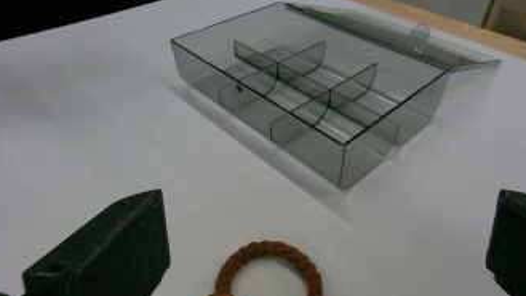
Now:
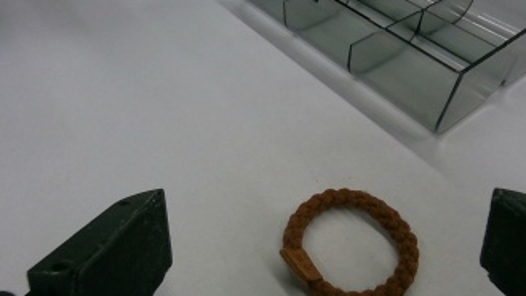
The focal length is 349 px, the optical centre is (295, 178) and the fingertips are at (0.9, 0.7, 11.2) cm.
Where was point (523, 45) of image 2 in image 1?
[404, 114]
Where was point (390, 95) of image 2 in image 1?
[305, 160]
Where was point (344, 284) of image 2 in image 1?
out of view
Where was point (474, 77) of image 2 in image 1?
[370, 140]
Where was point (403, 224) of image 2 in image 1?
[311, 266]
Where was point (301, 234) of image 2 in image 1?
[229, 280]
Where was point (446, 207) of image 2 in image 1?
[349, 248]
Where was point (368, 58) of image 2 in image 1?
[285, 133]
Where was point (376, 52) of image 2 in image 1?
[289, 128]
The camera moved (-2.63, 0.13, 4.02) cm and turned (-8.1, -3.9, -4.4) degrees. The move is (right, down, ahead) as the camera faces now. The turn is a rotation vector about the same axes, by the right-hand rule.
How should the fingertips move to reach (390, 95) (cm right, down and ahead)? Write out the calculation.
Same point in image 1: (305, 160)
Lens distortion: small
Corrected for the turn = (305, 160) rotated by (8.1, 3.9, 4.4) degrees = (333, 111)
Disparity in x = 333 - 390 = -57 px
Pixels from centre = 333 - 295 = 38 px
Depth = (focal length · move right - pixels from centre · move ahead) / disparity = (349 · (-2.63) - 38 · 4.02) / (-57) = (-917.87 - 152.76) / (-57) = -1070.63 / (-57) = 18.8 cm
Right of the camera = (x - centre x) · depth / focal length = (390 - 295) · 18.8 / 349 = 5.1 cm
Down from the camera = (y - centre y) · depth / focal length = (95 - 178) · 18.8 / 349 = -4.5 cm
Offset = (right, down, depth) - fingertips = (5.1, -4.5, 18.8) - (0.9, 0.7, 11.2) = (4.2, -5.2, 7.6) cm
Would the fingertips close on that exact spot? no
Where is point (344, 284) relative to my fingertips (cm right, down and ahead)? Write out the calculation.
Same point in image 1: out of view, so can't triangulate
Estimated depth ≈ 13.4 cm
Right of the camera = (x - centre x) · depth / focal length = (344 - 295) · 13.4 / 349 = 1.9 cm
Down from the camera = (y - centre y) · depth / focal length = (284 - 178) · 13.4 / 349 = 4.1 cm
Offset = (right, down, depth) - fingertips = (1.9, 4.1, 13.4) - (0.9, 0.7, 11.2) = (1.0, 3.4, 2.2) cm
Would the fingertips close on that exact spot? no
